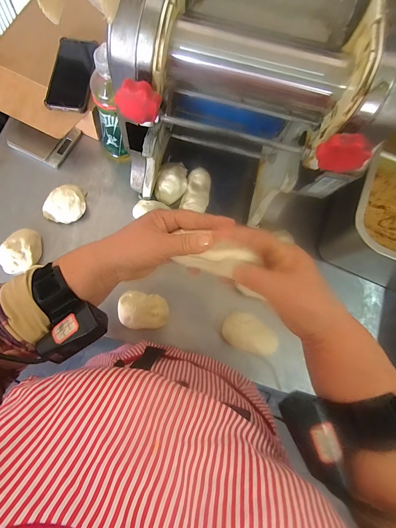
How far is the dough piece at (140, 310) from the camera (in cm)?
50.4
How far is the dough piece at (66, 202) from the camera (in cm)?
56.4
